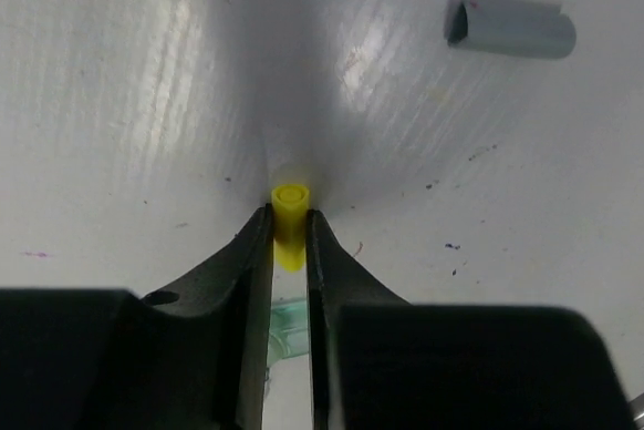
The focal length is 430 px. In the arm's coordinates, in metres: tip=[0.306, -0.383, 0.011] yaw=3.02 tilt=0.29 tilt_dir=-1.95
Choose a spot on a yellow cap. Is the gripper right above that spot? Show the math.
Yellow cap: at (290, 197)
Where the gripper would land: (292, 218)
Error right in the picture ≈ -0.001 m
Error up in the picture ≈ 0.013 m
Picture right, in the arm's axes = (cos(yaw), sin(yaw)) = (cos(3.02), sin(3.02)) = (-0.993, 0.121)
Picture up, in the arm's axes = (-sin(yaw), cos(yaw)) = (-0.121, -0.993)
Move = error right × picture right + error up × picture up = -0.001 × (-0.993, 0.121) + 0.013 × (-0.121, -0.993) = (-0.001, -0.013) m
New position = tip + move = (0.306, -0.383) + (-0.001, -0.013) = (0.305, -0.396) m
Distance to move = √((-0.001)² + (-0.013)²) = 0.013 m
Lined up (within 0.02 m)? 0.013 < 0.02, so yes
